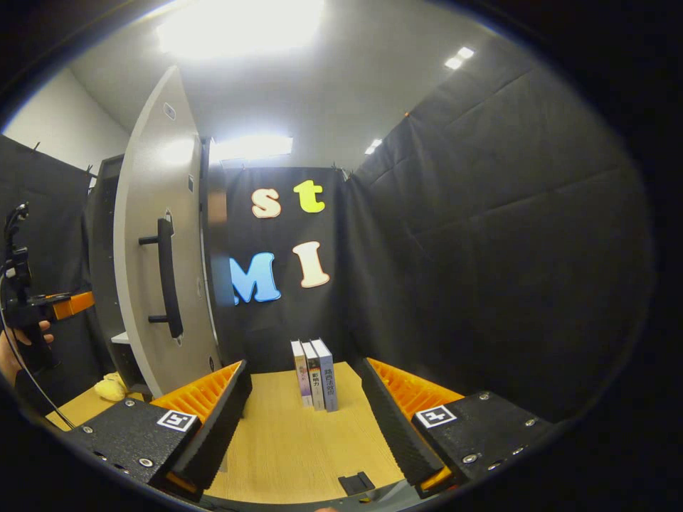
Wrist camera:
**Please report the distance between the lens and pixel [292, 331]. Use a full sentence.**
The depth of pixel [292, 331] is 112.6 centimeters.

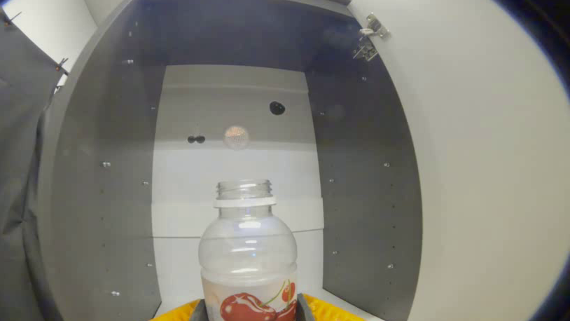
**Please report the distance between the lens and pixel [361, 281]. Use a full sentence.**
The depth of pixel [361, 281] is 32.4 centimeters.

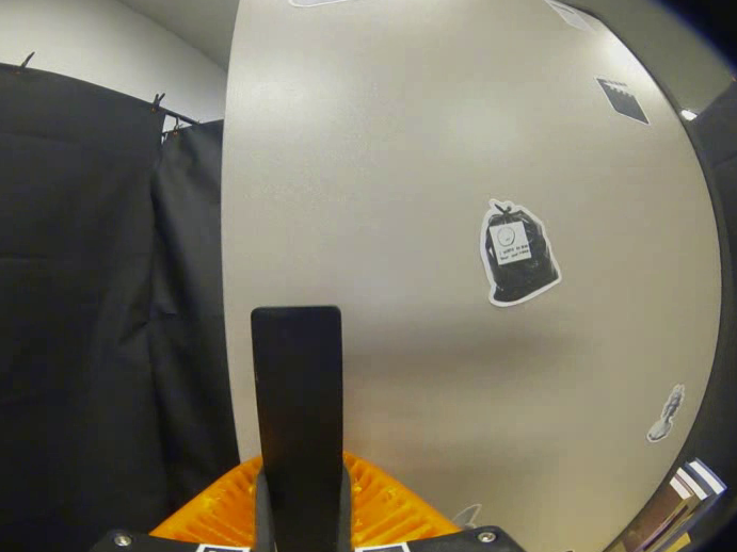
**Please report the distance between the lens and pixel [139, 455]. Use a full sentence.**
The depth of pixel [139, 455] is 58.4 centimeters.

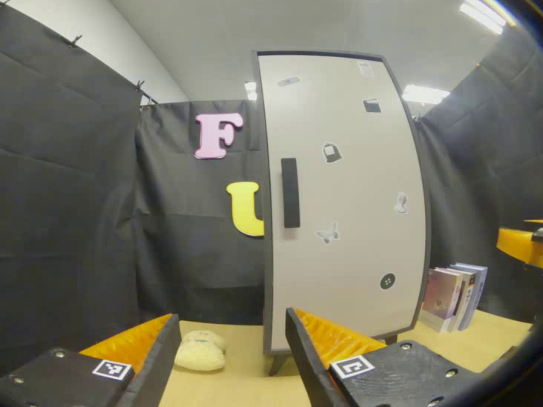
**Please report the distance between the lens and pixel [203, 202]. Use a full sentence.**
The depth of pixel [203, 202] is 126.7 centimeters.

